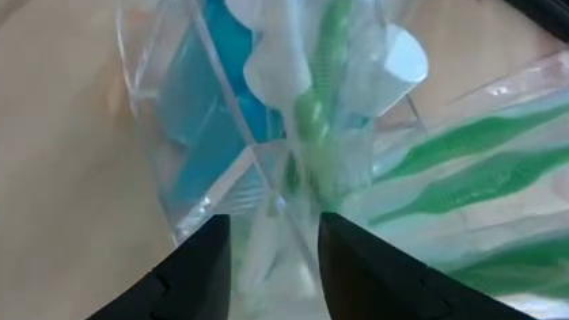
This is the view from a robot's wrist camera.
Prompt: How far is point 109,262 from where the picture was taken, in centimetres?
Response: Somewhere near 15.9 centimetres.

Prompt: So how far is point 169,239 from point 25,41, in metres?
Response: It's about 0.106 metres.

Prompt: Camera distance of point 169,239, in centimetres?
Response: It's about 17.4 centimetres away.

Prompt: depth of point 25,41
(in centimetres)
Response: Point 25,41 sits about 18.1 centimetres away.

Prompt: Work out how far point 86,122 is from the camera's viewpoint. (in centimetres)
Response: It's about 17.9 centimetres away.

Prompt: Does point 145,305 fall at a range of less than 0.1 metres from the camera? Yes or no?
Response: Yes

